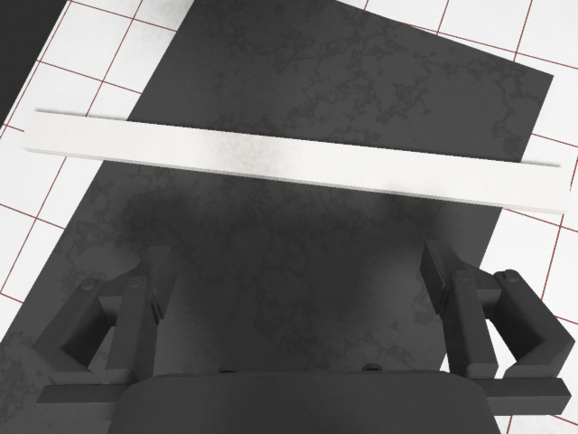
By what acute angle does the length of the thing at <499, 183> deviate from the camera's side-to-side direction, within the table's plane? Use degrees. Approx. 8°.
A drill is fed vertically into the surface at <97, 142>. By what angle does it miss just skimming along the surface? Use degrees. Approx. 90°.
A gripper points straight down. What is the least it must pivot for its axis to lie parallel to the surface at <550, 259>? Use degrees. Approx. 90°.
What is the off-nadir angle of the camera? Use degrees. Approx. 13°.
